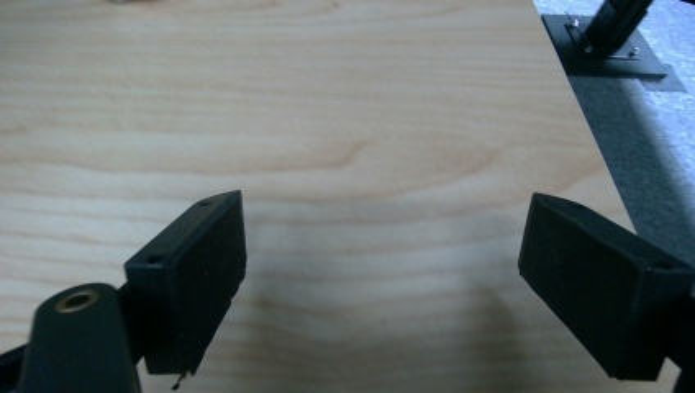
Between the spot at column 635, row 126 and the spot at column 145, row 103, which is at greater depth?
Answer:
spot at column 635, row 126
Between the spot at column 638, row 200 and the spot at column 43, row 41, which is at greater depth?
Answer:
spot at column 638, row 200
Between the spot at column 407, row 28 and the spot at column 536, row 352, which is at greater depth?
Answer:
spot at column 407, row 28
At what distance from the camera does the spot at column 522, row 113 appear, in mm? Leave out the unit.
Answer:
150
Any idea how far the spot at column 635, row 126 is from the spot at column 407, row 28, in mm? Leave out the unit.
Answer:
1163
